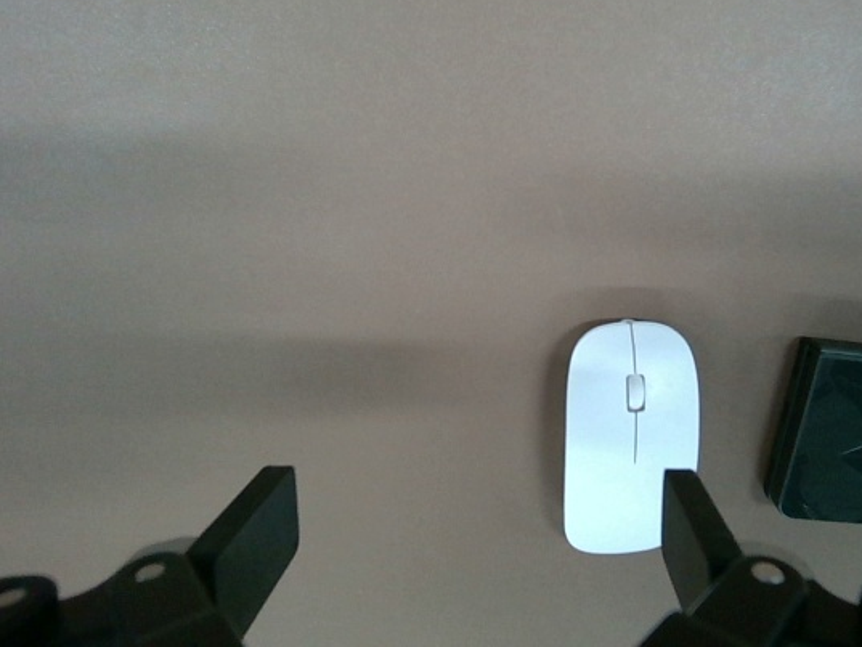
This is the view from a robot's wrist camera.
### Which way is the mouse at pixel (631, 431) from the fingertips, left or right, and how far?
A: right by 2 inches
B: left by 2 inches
A

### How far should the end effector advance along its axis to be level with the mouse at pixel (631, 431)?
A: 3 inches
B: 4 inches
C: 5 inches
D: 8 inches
B

